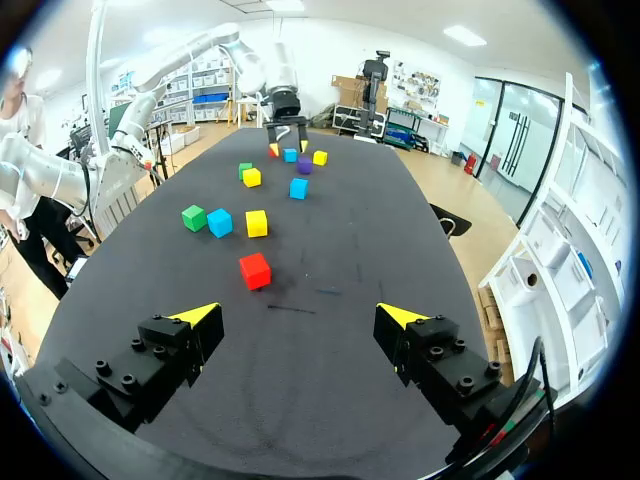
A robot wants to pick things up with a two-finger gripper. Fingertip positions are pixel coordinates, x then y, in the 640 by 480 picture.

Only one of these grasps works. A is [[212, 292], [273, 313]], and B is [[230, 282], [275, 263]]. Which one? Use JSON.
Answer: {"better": "B", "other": "misses"}

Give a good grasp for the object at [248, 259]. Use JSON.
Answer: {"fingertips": [[237, 283], [273, 269]]}

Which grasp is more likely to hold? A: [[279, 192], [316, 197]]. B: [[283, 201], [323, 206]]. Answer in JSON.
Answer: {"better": "A", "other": "misses"}

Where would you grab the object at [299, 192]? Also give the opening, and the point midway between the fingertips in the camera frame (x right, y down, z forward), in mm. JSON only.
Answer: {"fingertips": [[286, 189], [311, 195]], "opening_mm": 53, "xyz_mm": [-15, -82, 429]}

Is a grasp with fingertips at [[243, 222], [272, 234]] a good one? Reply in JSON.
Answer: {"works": true}

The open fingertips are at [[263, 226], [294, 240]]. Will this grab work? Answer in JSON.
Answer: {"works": false, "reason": "finger_hits_object"}

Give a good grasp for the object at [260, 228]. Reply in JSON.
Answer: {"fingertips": [[241, 230], [272, 226]]}

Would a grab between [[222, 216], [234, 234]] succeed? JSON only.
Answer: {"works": true}

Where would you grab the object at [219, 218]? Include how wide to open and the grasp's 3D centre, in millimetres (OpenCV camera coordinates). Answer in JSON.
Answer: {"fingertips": [[210, 239], [236, 221]], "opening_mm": 58, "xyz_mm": [-132, -5, 323]}

